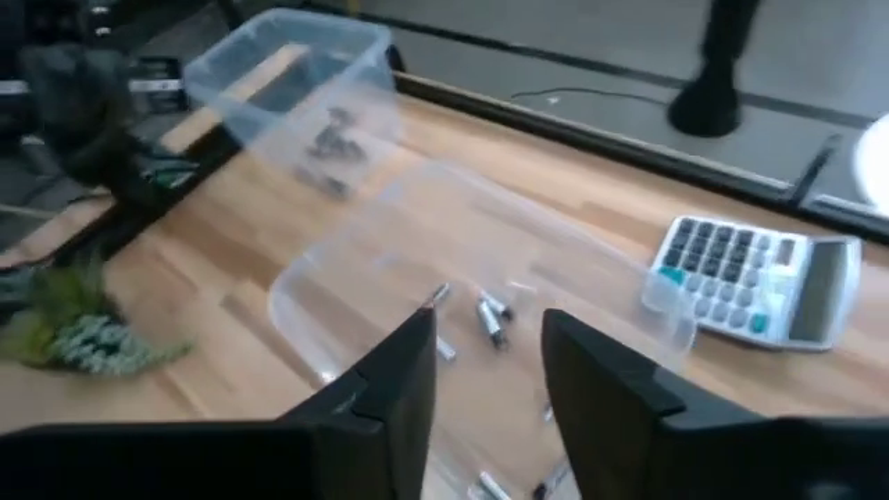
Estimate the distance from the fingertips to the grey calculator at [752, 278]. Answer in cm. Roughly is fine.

The gap is 38 cm.

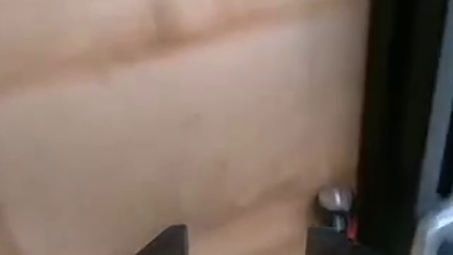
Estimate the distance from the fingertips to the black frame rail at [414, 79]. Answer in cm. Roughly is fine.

The gap is 5 cm.

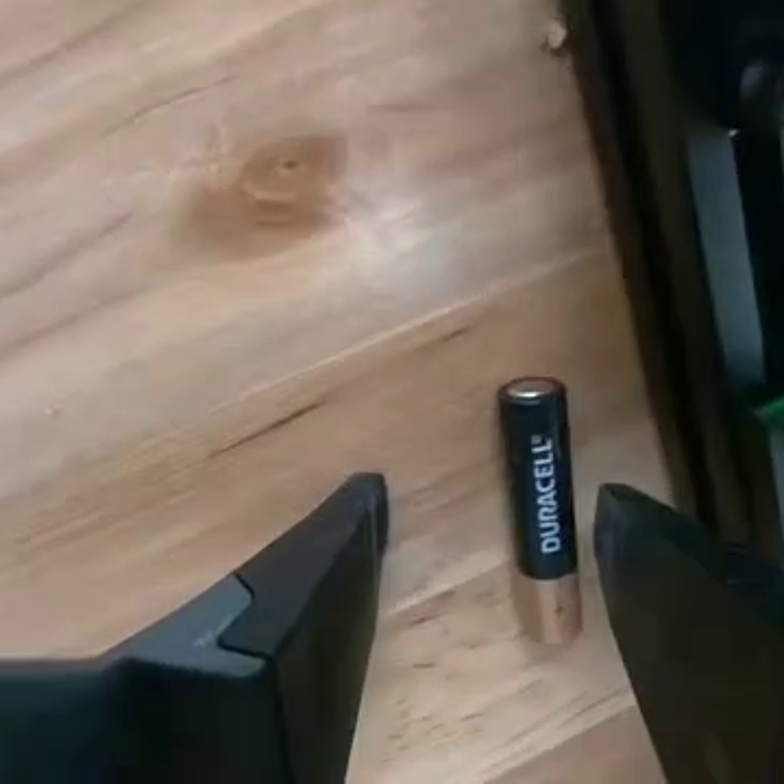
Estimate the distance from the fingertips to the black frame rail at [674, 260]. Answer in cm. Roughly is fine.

The gap is 5 cm.

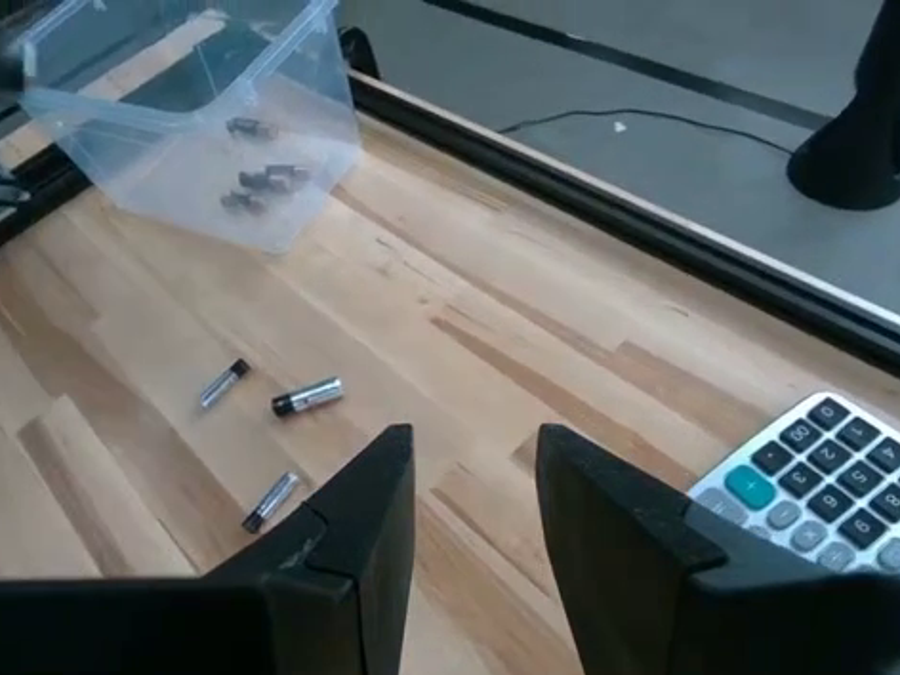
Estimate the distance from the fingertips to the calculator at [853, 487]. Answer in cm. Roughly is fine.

The gap is 29 cm.

